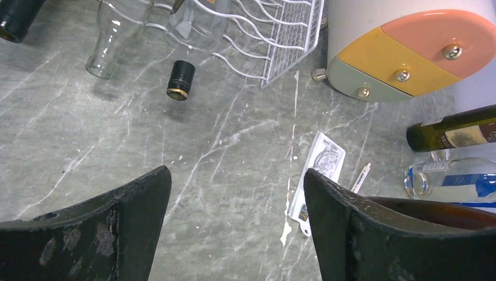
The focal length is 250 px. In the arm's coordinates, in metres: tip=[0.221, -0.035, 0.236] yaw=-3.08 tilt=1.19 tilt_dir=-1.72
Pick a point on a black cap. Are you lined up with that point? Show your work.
Black cap: at (183, 68)
Spot straight below the gripper: (166, 190)
Offset right in the image ≈ -0.003 m
Offset up in the image ≈ 0.152 m
Image right, in the arm's axes = (cos(yaw), sin(yaw)) = (cos(-3.08), sin(-3.08)) = (-0.998, -0.062)
Image up, in the arm's axes = (-sin(yaw), cos(yaw)) = (0.062, -0.998)
Move = offset right · image right + offset up · image up = -0.003 · (-0.998, -0.062) + 0.152 · (0.062, -0.998) = (0.012, -0.152) m
Goal = tip + move = (0.221, -0.035) + (0.012, -0.152) = (0.233, -0.187) m
Length of the move = √(0.012² + (-0.152)²) = 0.152 m
Lined up (within 0.02 m)? 0.152 ≥ 0.02, so no
